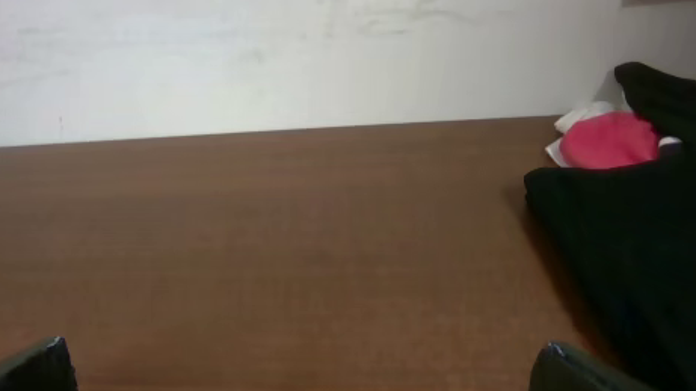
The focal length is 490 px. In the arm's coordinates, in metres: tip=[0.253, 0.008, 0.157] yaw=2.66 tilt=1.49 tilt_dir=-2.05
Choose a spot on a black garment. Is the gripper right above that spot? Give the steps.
Black garment: at (666, 228)
Where the gripper would land: below the image
Offset right in the image ≈ 0.265 m
Offset up in the image ≈ 0.241 m
Image right, in the arm's axes = (cos(yaw), sin(yaw)) = (cos(2.66), sin(2.66)) = (-0.886, 0.463)
Image up, in the arm's axes = (-sin(yaw), cos(yaw)) = (-0.463, -0.886)
Move = offset right * image right + offset up * image up = 0.265 * (-0.886, 0.463) + 0.241 * (-0.463, -0.886) = (-0.346, -0.091) m
New position = tip + move = (0.253, 0.008) + (-0.346, -0.091) = (-0.093, -0.083) m
Distance to move = sqrt((-0.346)^2 + (-0.091)^2) = 0.358 m
Lined up (within 0.02 m)? 0.358 >= 0.02, so no
